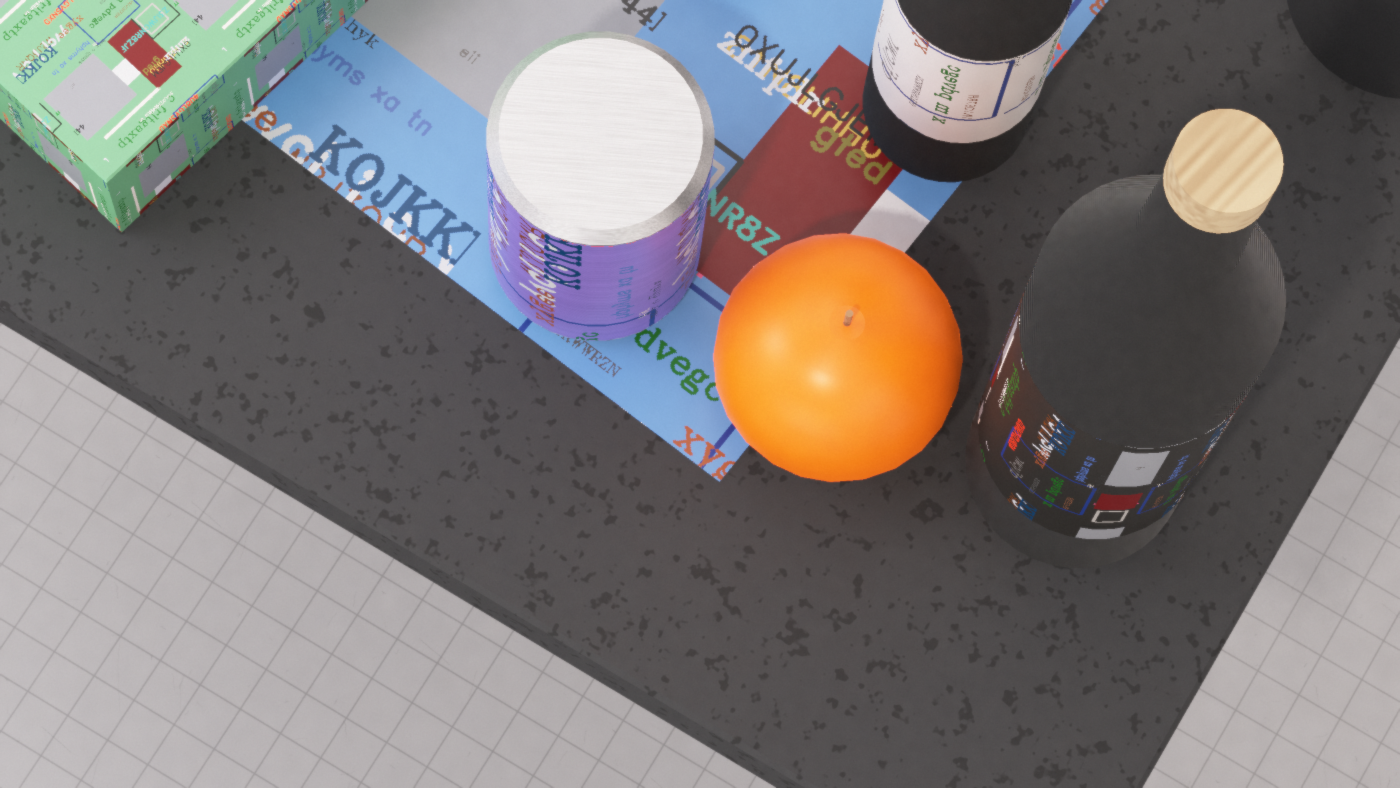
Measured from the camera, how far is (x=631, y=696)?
1311 mm

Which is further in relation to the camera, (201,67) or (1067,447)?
(201,67)

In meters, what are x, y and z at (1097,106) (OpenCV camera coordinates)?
(0.142, -0.102, 1.359)

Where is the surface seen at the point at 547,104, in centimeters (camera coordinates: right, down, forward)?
(-4.9, -9.4, 123.2)

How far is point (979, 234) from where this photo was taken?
4.407 feet

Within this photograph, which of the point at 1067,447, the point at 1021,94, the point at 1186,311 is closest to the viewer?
the point at 1186,311

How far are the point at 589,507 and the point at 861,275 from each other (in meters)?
0.130

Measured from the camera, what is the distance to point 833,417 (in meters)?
1.251

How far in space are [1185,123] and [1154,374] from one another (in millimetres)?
260

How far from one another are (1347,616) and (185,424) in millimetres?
1039

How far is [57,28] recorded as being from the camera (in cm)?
129.4

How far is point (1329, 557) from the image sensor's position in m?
2.206

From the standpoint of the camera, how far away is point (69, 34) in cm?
129.4

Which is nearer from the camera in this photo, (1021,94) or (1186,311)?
(1186,311)

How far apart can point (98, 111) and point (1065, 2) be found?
1.076 feet

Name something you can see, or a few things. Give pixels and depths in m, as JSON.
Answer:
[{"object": "bottle", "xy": [1132, 349], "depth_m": 1.113}]

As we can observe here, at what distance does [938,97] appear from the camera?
1275 mm

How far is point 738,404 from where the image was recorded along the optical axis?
1.268 meters
